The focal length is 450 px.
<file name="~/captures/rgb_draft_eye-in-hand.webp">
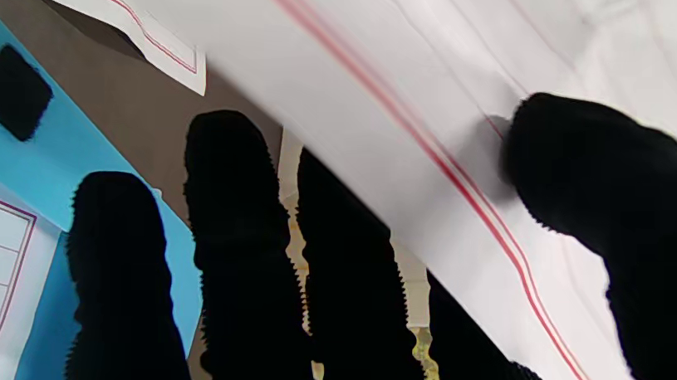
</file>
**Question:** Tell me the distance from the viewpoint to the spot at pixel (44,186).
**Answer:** 0.165 metres.

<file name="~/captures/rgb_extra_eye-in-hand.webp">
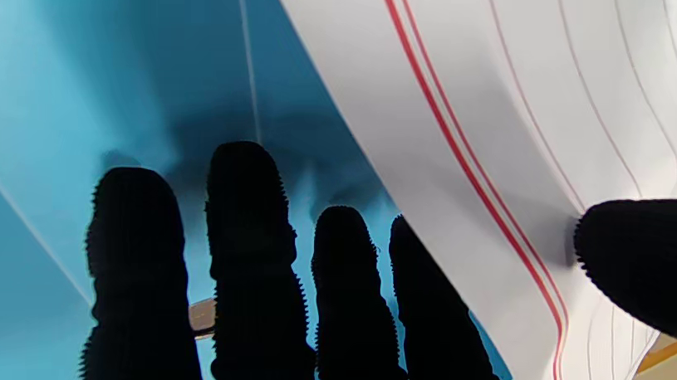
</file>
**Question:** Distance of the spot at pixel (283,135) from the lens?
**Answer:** 0.116 metres.

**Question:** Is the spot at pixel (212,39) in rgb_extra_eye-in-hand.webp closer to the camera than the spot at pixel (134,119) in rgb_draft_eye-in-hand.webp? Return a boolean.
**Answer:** True

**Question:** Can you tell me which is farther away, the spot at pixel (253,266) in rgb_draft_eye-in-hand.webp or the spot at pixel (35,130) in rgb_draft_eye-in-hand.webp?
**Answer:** The spot at pixel (35,130) in rgb_draft_eye-in-hand.webp.

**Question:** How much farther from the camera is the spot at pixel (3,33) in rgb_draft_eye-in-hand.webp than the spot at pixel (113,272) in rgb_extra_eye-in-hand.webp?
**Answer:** 0.068 metres.

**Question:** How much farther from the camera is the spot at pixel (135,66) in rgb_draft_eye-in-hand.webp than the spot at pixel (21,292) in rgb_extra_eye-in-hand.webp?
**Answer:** 0.209 metres.

